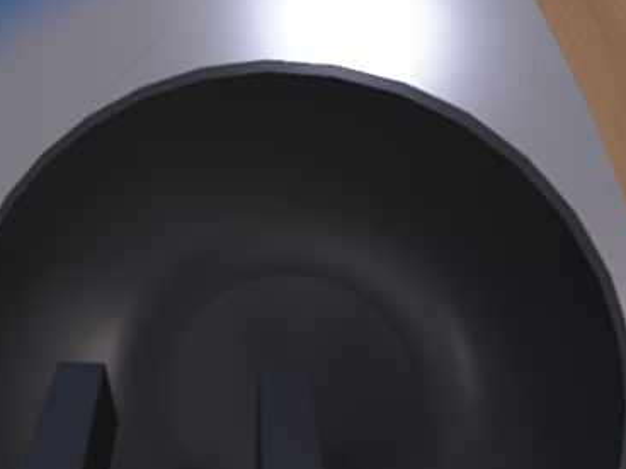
In camera coordinates, the bowl located at (335, 279) has a depth of 0.174m.
The depth of the spot at pixel (152, 301) minus the depth of the spot at pixel (490, 167) comes out to 0.050m.
In the real scene, the spot at pixel (444, 45) and the bowl located at (335, 279) are separated by 0.080m, point to point.
